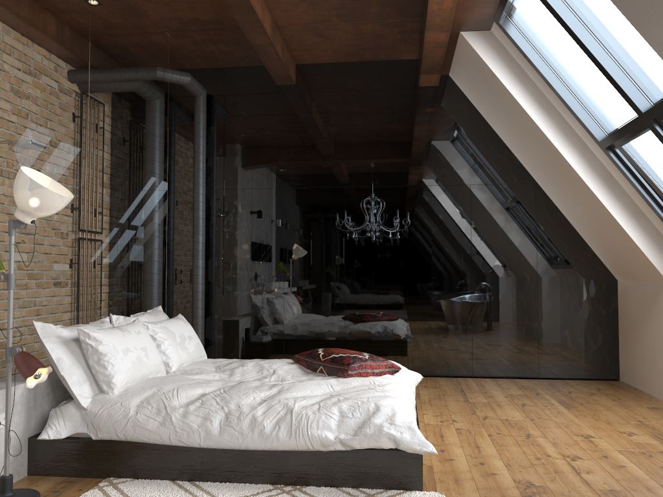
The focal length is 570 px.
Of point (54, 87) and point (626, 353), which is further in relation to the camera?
point (626, 353)

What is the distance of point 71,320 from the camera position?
3847 mm

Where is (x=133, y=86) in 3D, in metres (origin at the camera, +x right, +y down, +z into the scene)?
(-1.64, -1.35, 4.77)

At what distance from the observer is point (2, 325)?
3.18 metres

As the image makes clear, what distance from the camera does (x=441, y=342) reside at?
5981mm

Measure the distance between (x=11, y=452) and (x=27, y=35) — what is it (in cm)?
236

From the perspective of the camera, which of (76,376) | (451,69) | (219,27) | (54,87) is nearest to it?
(76,376)

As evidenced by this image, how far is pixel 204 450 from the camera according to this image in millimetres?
2952

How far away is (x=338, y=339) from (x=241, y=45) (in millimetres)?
3180

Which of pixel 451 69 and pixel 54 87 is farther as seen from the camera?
pixel 451 69

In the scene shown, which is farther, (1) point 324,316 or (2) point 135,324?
(1) point 324,316

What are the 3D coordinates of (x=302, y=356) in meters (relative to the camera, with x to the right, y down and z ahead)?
(-0.21, 0.78, 4.15)

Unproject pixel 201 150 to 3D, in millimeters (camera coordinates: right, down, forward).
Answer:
(-1385, -1047, 6126)

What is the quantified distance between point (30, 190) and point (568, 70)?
382cm

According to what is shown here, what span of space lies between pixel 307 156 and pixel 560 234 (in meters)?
2.76

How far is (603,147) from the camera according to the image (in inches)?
180

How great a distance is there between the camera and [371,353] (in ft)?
19.9

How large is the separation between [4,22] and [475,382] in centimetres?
480

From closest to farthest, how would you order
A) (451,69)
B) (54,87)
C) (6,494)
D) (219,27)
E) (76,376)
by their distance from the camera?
(6,494) → (76,376) → (54,87) → (219,27) → (451,69)

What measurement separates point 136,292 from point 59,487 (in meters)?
2.11

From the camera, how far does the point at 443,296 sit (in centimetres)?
600

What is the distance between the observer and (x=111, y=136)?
4.40 metres

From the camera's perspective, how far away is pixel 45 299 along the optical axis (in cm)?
356
